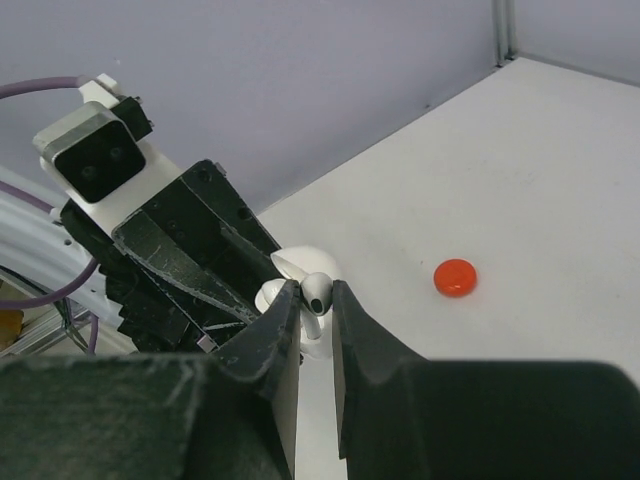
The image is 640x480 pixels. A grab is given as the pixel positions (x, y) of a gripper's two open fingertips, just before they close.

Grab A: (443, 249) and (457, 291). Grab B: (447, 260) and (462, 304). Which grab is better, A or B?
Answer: B

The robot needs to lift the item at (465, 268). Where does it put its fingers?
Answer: [[426, 286], [485, 276]]

